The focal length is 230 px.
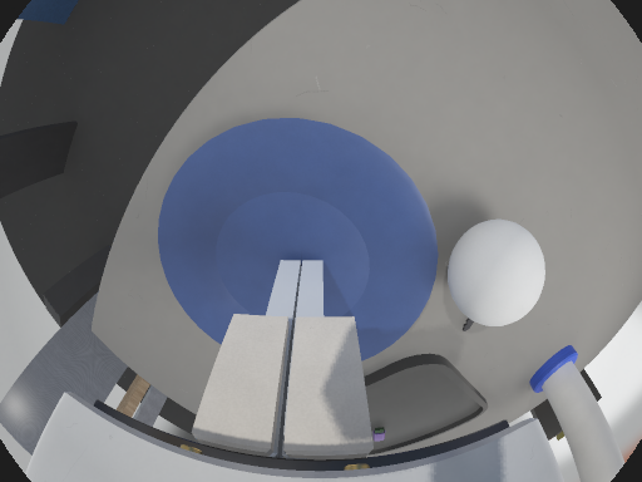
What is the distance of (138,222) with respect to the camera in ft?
0.43

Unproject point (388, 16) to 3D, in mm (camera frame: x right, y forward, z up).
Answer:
(34, 76, 112)

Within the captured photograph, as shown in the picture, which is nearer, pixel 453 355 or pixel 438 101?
pixel 438 101

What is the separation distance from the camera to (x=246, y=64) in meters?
0.09

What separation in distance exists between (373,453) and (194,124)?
494 mm

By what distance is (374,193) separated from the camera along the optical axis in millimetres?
105

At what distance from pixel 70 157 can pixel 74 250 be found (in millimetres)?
767

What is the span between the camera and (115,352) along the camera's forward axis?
22.3cm

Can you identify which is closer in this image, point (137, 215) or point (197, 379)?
point (137, 215)

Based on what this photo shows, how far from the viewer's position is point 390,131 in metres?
0.10

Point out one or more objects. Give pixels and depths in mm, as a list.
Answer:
- plate [301, 216]: 120 mm
- plug [379, 434]: 228 mm
- ball [495, 273]: 80 mm
- tray [419, 401]: 199 mm

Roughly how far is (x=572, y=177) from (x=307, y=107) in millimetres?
193

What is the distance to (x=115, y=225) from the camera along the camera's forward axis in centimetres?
100.0

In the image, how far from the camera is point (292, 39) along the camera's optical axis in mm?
85

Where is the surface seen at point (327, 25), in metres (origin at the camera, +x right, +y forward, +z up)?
(0.003, 0.081, 0.106)

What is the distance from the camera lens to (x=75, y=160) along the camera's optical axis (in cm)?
82.9
